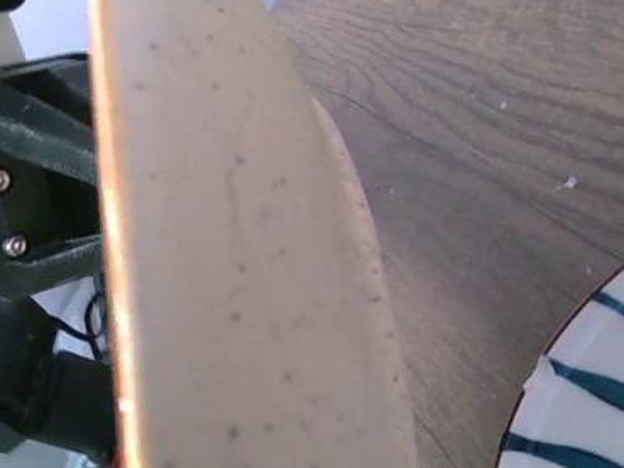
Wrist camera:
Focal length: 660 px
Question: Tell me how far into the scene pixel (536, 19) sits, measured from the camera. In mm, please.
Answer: 328 mm

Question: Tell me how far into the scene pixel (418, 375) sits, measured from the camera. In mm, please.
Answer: 280 mm

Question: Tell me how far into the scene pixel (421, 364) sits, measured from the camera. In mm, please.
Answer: 281 mm

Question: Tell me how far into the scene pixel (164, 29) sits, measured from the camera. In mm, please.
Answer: 65 mm

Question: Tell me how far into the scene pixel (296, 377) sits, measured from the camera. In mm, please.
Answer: 62 mm

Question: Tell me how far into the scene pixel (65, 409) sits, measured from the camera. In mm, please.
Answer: 419 mm

